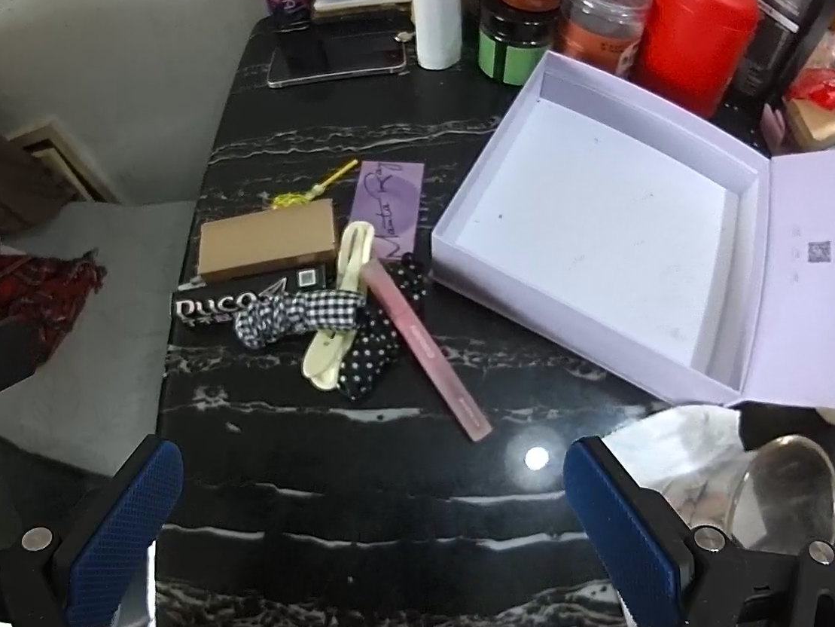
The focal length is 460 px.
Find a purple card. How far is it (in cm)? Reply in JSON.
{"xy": [391, 209], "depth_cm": 33.5}
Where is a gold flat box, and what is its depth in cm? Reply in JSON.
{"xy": [266, 246], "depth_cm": 31.0}
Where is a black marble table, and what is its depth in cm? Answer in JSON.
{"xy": [383, 511], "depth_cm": 26.6}
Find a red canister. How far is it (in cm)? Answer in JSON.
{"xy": [695, 29], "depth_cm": 26.9}
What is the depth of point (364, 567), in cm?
25.2
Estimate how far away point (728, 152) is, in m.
0.295
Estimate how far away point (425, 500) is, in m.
0.266
